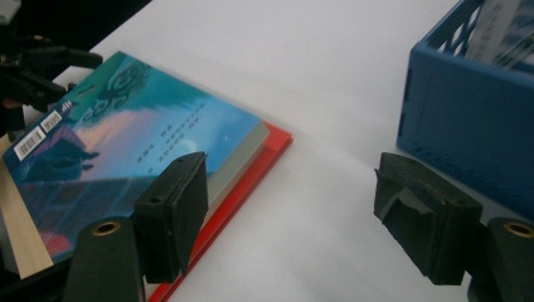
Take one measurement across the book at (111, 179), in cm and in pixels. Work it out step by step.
Real span: about 16.9 cm
Opposite edges: (43, 243), (207, 92)
Apparent span = sqrt((207 - 43)^2 + (243 - 92)^2) = 223 px
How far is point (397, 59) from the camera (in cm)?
24.9
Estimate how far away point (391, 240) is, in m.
0.171
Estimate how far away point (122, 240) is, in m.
0.062
